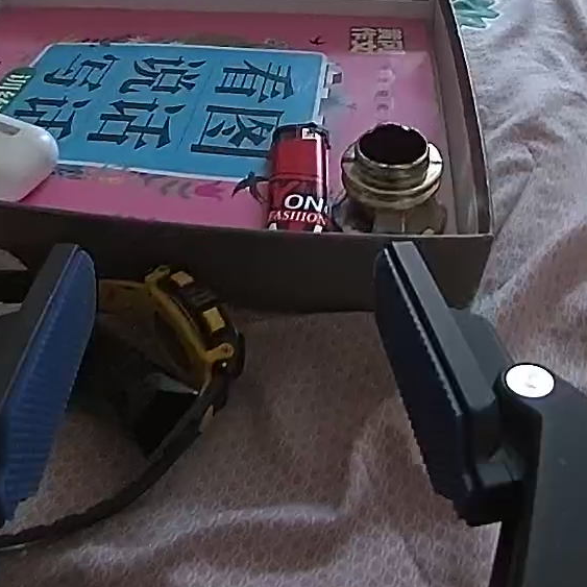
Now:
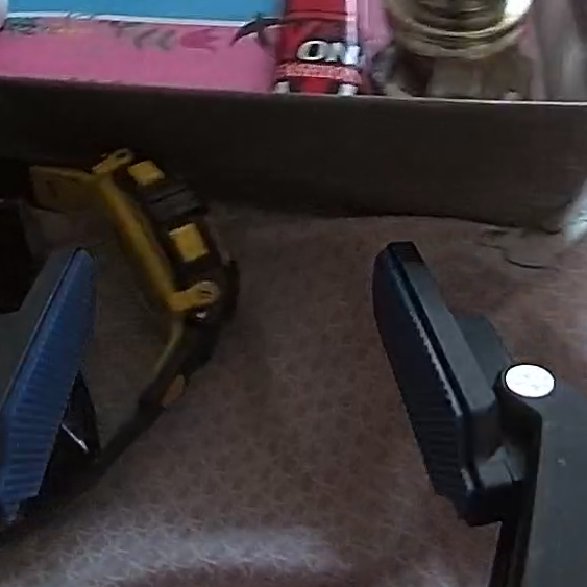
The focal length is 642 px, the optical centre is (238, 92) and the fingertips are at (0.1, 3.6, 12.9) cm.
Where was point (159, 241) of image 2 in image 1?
[194, 318]
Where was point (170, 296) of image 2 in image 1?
[202, 353]
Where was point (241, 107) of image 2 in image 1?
[242, 240]
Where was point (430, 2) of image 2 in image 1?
[373, 171]
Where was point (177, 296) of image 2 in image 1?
[207, 353]
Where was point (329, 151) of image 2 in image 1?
[304, 270]
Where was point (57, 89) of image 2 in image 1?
[104, 221]
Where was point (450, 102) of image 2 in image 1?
[385, 237]
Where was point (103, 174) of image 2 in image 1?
[151, 282]
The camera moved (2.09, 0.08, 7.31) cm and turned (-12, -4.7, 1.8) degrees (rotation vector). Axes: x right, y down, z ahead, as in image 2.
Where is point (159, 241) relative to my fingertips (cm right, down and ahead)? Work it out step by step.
Same point in image 1: (194, 318)
Lens distortion: small
Corrected for the turn = (194, 318) rotated by (12, 4.7, -1.8) degrees = (252, 175)
Shift in x = 252 - 159 = 93 px
Pixels from centre = 252 - 238 = 14 px
Depth = (focal length * move right - pixels from centre * move ahead) / shift = (642 * 2.09 - 14 * 7.31) / 93 = (1341.78 - 102.34) / 93 = 1239.44 / 93 = 13.3 cm
Right of the camera = (x - centre x) * depth / focal length = (159 - 238) * 13.3 / 642 = -1.6 cm
Down from the camera = (y - centre y) * depth / focal length = (241 - 92) * 13.3 / 642 = 3.1 cm
From the fingertips = (right, down, depth) - fingertips = (-1.6, 3.1, 13.3) - (0.1, 3.6, 12.9) = (-1.7, -0.5, 0.4) cm
Between the fingers? yes
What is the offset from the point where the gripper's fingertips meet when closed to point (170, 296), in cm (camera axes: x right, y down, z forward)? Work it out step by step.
Same point in image 1: (202, 353)
Lens distortion: large, but it mostly cancels out here
Corrected for the turn = (202, 353) rotated by (12, 4.7, -1.8) degrees = (261, 207)
Shift in x = 261 - 170 = 91 px
Pixels from centre = 261 - 238 = 23 px
Depth = (focal length * move right - pixels from centre * move ahead) / shift = (642 * 2.09 - 23 * 7.31) / 91 = (1341.78 - 168.13) / 91 = 1173.65 / 91 = 12.9 cm
Right of the camera: about -1.4 cm
Down from the camera: about 4.3 cm
From the fingertips = (right, down, depth) - fingertips = (-1.4, 4.3, 12.9) - (0.1, 3.6, 12.9) = (-1.5, 0.7, 0.0) cm
Between the fingers? yes
